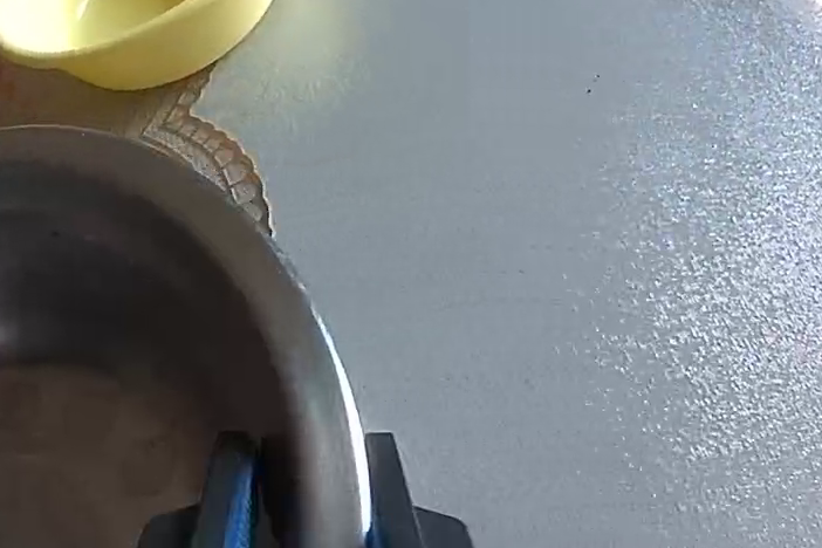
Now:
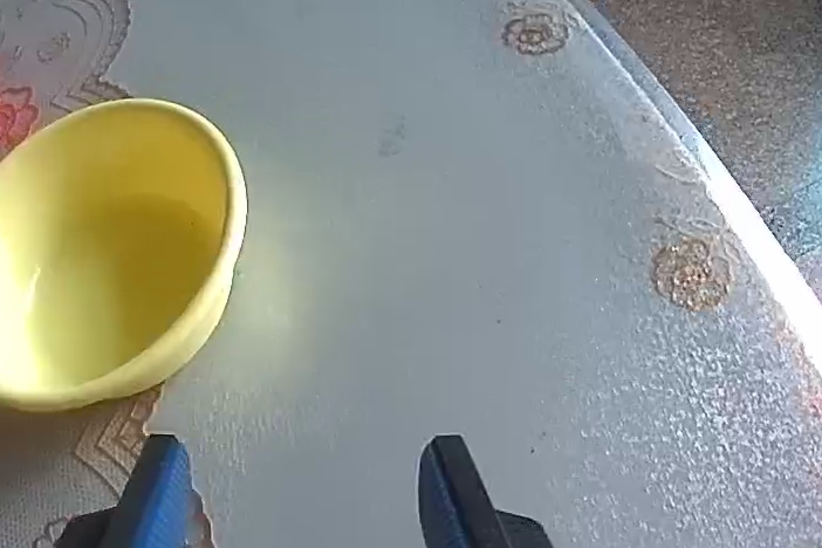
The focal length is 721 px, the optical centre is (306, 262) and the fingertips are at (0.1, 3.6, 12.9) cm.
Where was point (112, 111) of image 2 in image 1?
out of view
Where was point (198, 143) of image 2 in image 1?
out of view
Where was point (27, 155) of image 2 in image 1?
out of view
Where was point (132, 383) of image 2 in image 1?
[183, 39]
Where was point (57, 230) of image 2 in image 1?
out of view
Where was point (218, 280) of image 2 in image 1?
out of view
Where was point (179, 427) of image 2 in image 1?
[230, 103]
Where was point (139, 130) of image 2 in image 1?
out of view
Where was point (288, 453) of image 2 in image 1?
[339, 118]
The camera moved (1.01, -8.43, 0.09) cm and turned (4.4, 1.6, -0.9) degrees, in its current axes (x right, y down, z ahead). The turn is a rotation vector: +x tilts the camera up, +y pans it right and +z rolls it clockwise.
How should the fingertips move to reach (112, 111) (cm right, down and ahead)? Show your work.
Same point in image 1: out of view, so can't triangulate
Estimated depth ≈ 24.4 cm
Right of the camera ≈ -6.8 cm
Down from the camera ≈ -5.3 cm
From the fingertips = (right, down, depth) − fingertips = (-6.8, -5.3, 24.4) − (0.1, 3.6, 12.9) = (-6.9, -8.9, 11.5) cm
Between the fingers? no
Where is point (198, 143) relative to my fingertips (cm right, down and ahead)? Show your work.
Same point in image 1: out of view, so can't triangulate
Estimated depth ≈ 22.7 cm
Right of the camera = (x − centre x) × depth ÷ focal length = (198 − 306) × 22.7 ÷ 721 = -3.4 cm
Down from the camera = (y − centre y) × depth ÷ focal length = (143 − 262) × 22.7 ÷ 721 = -3.7 cm
From the fingertips = (right, down, depth) − fingertips = (-3.4, -3.7, 22.7) − (0.1, 3.6, 12.9) = (-3.5, -7.3, 9.8) cm
Between the fingers? no
